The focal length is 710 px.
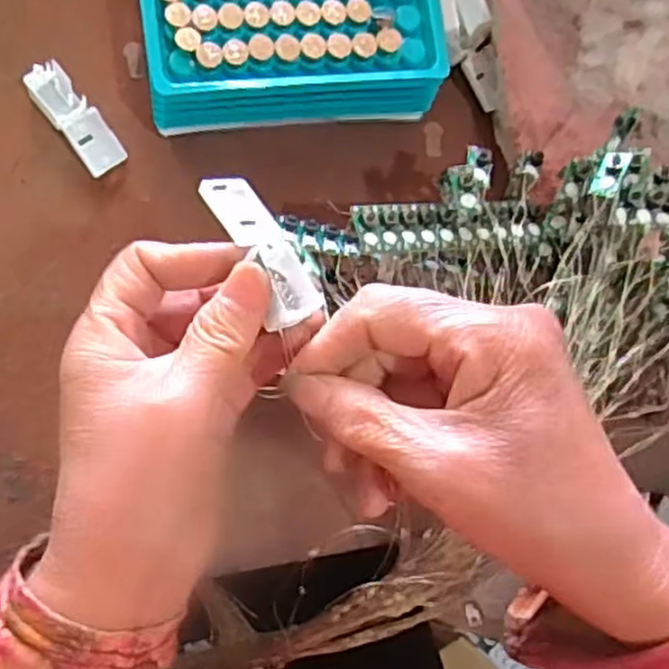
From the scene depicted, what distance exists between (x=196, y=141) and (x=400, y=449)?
0.210 meters

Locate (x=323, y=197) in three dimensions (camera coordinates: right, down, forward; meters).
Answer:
(-0.009, -0.064, 0.363)

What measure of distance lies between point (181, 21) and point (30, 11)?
89mm

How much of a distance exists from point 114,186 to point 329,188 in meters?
0.104

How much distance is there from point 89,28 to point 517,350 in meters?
0.272

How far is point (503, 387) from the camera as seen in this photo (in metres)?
0.209

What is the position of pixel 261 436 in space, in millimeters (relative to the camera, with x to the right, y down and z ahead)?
(-34, 47, 315)

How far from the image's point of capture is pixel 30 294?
0.311m

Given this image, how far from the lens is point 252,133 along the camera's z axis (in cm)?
36.2

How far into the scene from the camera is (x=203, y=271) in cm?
23.6

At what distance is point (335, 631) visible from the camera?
33.9 cm

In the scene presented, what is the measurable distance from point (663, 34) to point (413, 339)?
27.4 centimetres

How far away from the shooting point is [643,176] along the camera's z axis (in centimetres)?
34.2

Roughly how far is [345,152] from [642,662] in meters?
0.255

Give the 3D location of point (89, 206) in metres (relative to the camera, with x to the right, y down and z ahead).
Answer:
(-0.117, -0.060, 0.330)

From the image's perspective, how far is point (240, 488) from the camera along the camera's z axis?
30.7 cm

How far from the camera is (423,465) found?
0.676 ft

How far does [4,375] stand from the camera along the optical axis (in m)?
0.300
